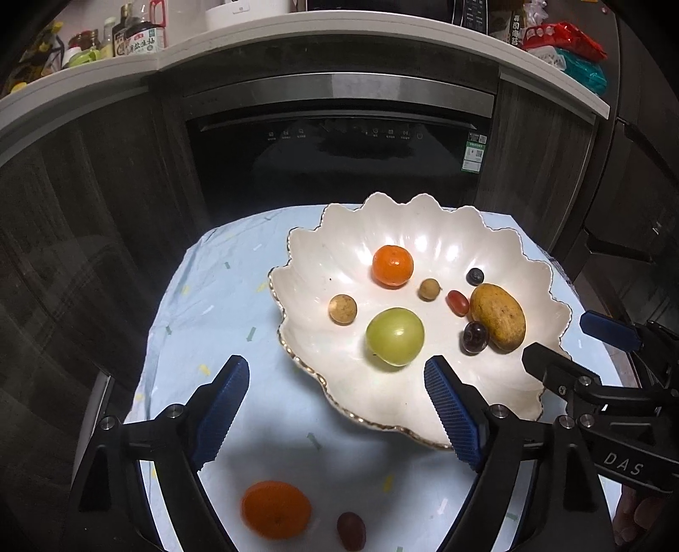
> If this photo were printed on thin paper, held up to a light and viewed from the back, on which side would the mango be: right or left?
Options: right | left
left
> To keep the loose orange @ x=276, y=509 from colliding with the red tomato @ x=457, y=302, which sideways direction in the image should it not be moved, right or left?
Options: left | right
right
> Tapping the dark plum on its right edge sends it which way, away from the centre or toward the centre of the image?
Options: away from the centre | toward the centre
toward the centre
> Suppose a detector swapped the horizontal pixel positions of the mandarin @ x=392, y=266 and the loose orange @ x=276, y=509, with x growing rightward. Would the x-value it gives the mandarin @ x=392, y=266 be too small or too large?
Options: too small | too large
too small
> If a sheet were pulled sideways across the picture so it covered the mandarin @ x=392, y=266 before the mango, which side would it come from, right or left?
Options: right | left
left
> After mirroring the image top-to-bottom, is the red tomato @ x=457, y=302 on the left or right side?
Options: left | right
right
